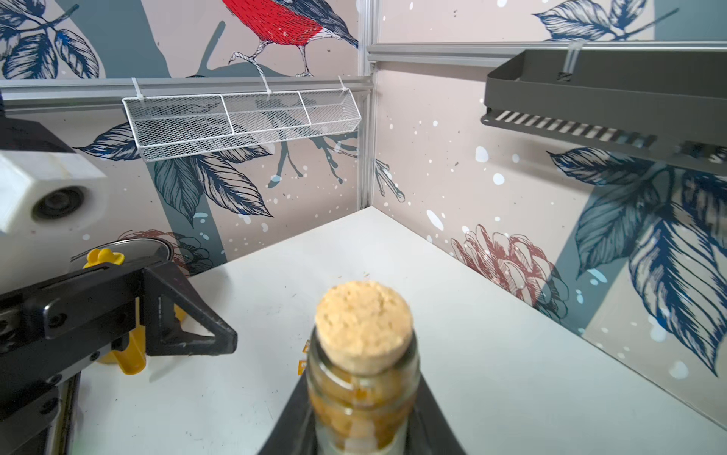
- please estimate depth for the cork at pixel (364, 327)
In mm, please.
- 59 millimetres
- Is point (607, 302) in front of point (414, 225), as seen from the camera? Answer yes or no.
- yes
- Please report the distance between the lens and point (247, 291). In mm, please.
- 537 millimetres
- Depth estimate for point (281, 157), please. In mm, please.
- 666 millimetres
- What is the Euclidean distance between the cork at pixel (364, 327) and point (620, 28)? In mm, please.
- 542 millimetres
- From this vantage point, how far off is point (281, 156)? In mm, please.
- 665 millimetres
- How far off is point (620, 28) from whoever took this picture? In mm, please.
- 354 millimetres
- Point (643, 207) is how far from the camera? In mm, please.
- 387 millimetres
